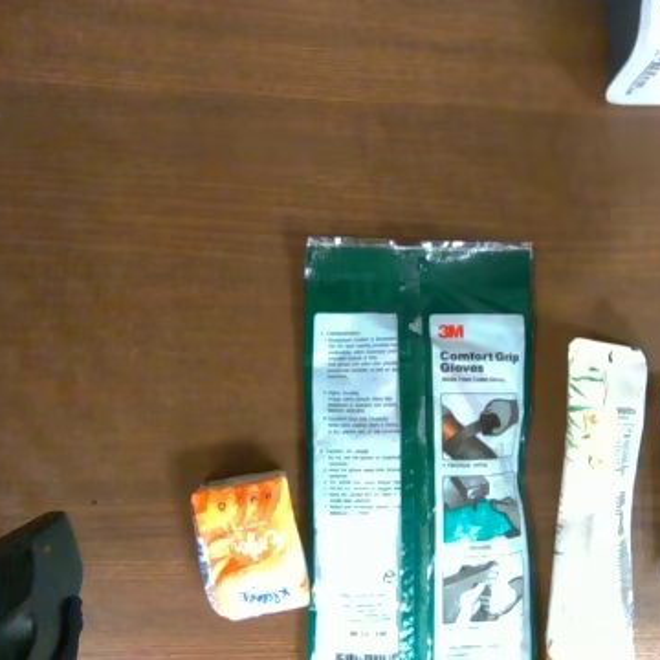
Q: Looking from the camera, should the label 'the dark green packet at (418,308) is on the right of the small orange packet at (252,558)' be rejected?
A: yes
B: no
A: B
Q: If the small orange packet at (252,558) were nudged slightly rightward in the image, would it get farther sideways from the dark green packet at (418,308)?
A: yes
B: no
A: B
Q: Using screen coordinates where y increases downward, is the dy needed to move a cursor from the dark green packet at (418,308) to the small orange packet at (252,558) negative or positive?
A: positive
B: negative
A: A
